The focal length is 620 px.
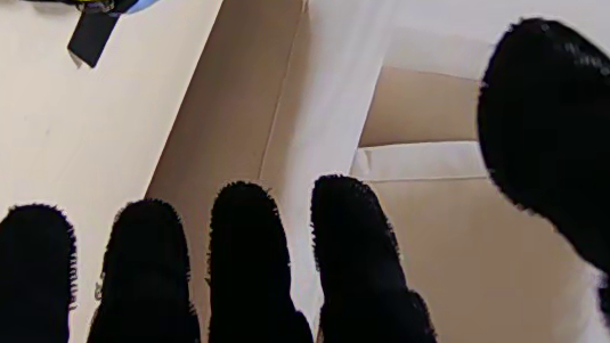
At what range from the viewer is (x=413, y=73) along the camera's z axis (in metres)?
0.610

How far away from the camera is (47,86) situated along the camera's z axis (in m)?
0.333

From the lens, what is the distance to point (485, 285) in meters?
0.548

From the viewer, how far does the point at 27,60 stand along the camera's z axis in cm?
30.9

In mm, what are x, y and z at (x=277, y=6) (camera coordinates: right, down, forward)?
(-30, -179, 654)

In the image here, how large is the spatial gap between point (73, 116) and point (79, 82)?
0.068ft

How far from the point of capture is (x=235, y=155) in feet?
1.964

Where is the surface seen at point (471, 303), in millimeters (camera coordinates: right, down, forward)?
(142, 110, 549)

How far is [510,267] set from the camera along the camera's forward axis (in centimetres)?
54.6

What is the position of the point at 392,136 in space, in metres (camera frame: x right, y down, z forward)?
(0.083, -0.035, 0.592)

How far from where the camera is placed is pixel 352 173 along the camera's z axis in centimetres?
58.7

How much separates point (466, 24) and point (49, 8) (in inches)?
17.10

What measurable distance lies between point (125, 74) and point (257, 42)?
0.799 ft

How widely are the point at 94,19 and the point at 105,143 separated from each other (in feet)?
0.294

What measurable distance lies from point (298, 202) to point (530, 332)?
22.2 centimetres

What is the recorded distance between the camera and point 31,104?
12.75 inches

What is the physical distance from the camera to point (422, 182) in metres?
0.575
